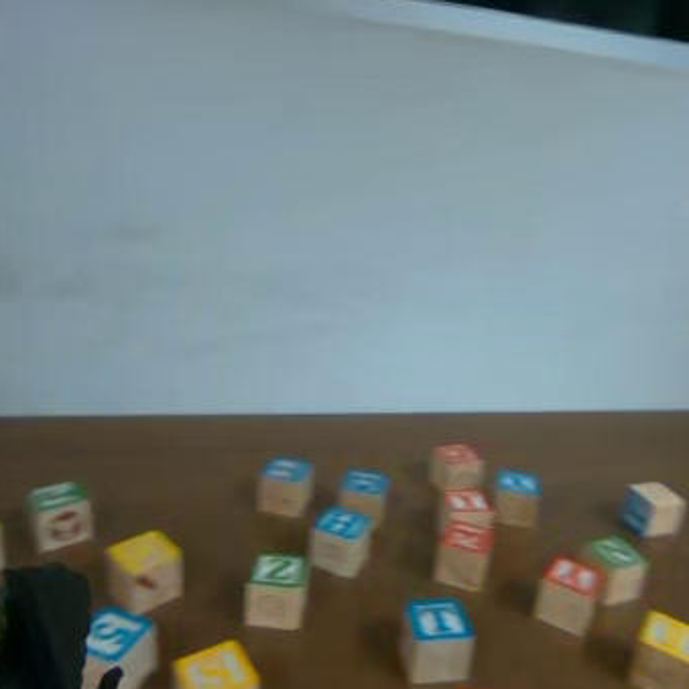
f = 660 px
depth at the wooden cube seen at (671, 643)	14.3 in
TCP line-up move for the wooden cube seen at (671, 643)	right 5.6 in, down 9.0 in
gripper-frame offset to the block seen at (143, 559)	left 6.1 in, down 7.7 in, forward 8.6 in
